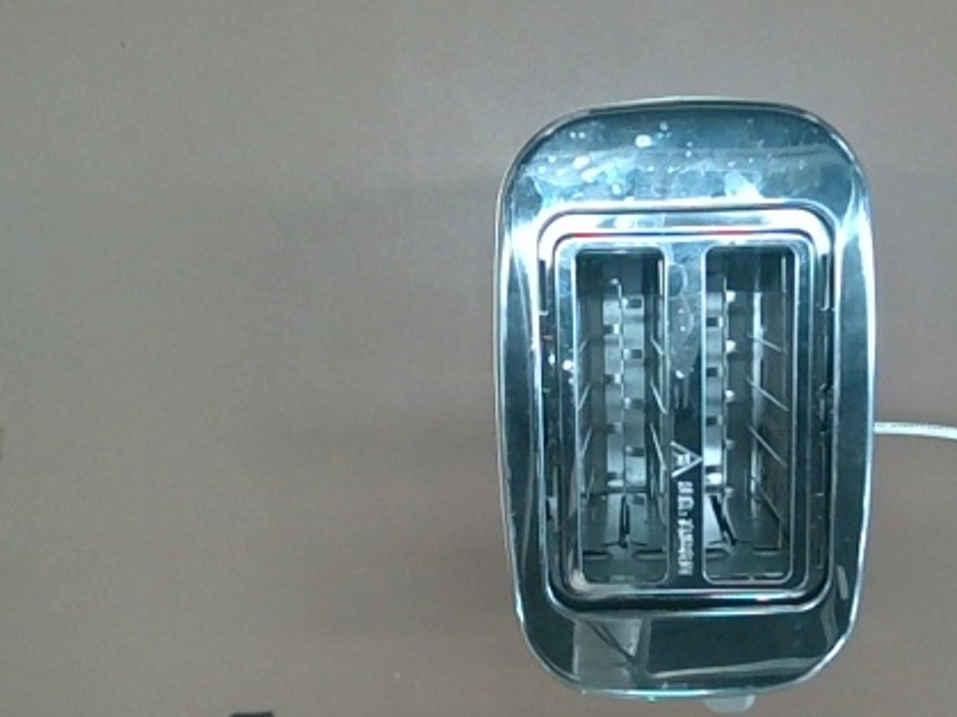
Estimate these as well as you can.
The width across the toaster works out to 15.5 cm.
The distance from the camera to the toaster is 36.4 cm.
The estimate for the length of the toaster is 24.7 cm.
